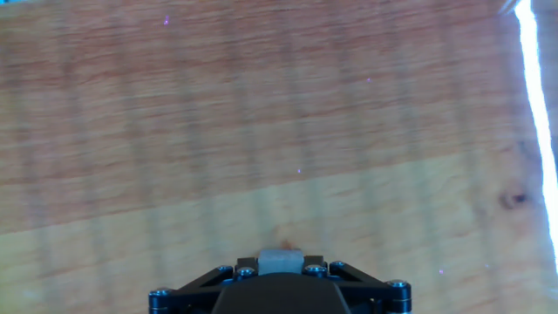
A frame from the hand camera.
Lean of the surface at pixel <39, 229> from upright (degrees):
90 degrees
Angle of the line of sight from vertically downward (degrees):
2 degrees
